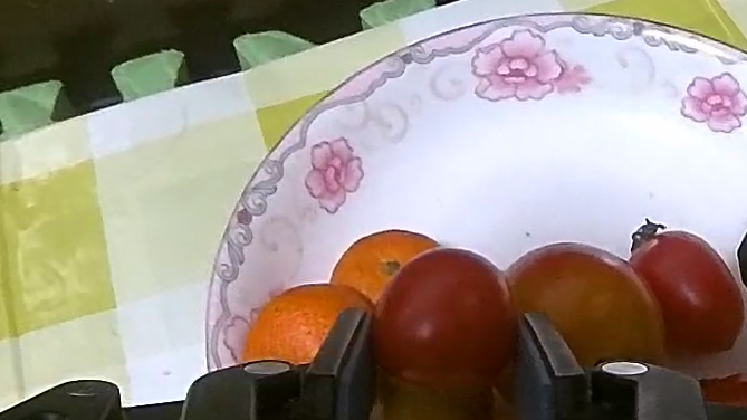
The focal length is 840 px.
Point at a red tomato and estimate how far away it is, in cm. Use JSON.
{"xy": [698, 293], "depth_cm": 19.6}
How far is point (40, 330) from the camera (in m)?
0.220
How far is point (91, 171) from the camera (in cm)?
25.5
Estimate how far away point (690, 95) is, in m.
0.243
